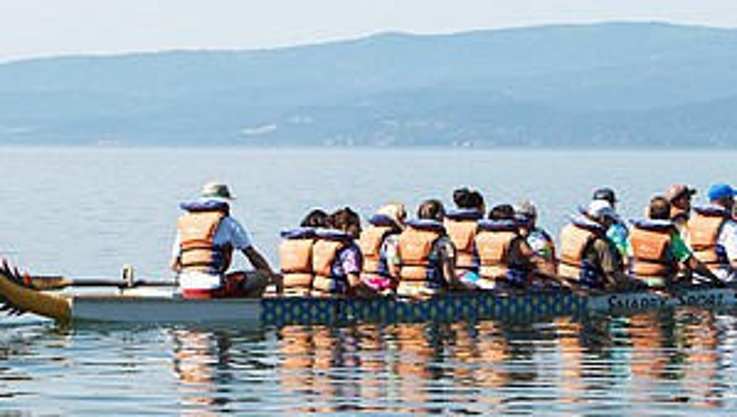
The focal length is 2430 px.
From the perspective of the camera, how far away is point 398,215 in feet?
91.8

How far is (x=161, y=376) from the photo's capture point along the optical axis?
75.1 ft

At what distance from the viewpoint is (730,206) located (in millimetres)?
31181

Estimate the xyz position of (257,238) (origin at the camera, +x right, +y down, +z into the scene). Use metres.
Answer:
(-3.06, 0.82, 67.19)

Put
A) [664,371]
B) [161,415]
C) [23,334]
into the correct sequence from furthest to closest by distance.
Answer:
1. [23,334]
2. [664,371]
3. [161,415]

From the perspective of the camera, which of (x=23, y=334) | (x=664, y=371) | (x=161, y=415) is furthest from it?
(x=23, y=334)

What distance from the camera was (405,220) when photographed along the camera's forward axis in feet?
93.1

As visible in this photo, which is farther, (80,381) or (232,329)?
(232,329)

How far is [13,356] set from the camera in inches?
1000

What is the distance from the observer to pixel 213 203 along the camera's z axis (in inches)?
1033

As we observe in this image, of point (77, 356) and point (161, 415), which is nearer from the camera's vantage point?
point (161, 415)

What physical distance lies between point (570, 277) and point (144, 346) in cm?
593

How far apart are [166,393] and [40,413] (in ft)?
5.28

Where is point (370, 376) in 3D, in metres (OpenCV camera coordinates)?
(0.02, 1.57, 22.76)

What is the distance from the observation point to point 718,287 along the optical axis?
98.7 ft

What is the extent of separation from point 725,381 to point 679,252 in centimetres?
767

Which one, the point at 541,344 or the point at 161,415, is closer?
the point at 161,415

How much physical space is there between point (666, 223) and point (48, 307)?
7.64 m

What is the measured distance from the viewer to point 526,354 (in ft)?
81.6

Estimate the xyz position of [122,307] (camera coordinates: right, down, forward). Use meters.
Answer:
(-2.76, 1.11, 27.26)

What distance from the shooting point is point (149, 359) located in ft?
80.1

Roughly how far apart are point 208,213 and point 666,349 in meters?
5.13

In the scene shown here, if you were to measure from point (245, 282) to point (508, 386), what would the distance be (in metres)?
5.62
